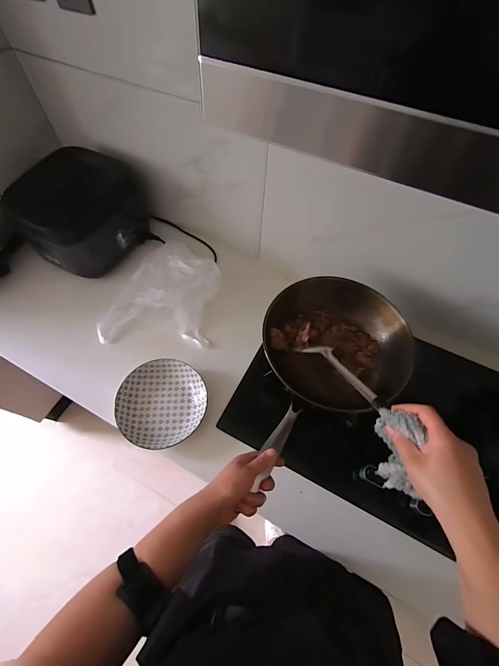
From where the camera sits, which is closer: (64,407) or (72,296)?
(72,296)

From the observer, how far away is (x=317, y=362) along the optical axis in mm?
667

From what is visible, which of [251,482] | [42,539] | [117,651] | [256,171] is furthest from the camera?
[42,539]

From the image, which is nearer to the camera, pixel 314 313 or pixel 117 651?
pixel 117 651

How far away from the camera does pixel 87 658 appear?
274mm

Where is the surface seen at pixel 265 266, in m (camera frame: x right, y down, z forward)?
(0.048, -0.212, 0.942)

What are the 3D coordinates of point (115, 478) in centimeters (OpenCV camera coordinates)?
(-64.6, 69.2, 136.3)

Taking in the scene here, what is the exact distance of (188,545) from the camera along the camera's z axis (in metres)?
0.360

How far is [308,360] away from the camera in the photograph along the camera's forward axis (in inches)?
26.25

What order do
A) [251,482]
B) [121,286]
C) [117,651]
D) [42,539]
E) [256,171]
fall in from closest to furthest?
[117,651]
[251,482]
[256,171]
[121,286]
[42,539]

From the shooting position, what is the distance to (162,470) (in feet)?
4.592

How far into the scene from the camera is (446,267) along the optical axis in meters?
0.752

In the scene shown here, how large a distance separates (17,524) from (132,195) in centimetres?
151.6

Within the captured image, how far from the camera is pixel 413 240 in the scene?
79.2 centimetres

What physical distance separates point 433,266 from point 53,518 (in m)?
1.779

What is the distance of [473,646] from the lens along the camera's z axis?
0.885 ft

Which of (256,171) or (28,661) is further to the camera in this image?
(256,171)

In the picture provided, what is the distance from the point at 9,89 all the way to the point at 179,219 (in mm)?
553

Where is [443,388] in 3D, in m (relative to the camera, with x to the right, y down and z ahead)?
(0.504, 0.144, 0.779)

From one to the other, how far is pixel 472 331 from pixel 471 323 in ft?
0.066

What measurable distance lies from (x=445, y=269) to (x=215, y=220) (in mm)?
624

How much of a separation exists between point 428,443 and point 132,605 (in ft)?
1.247

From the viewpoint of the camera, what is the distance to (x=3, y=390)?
45.02 inches
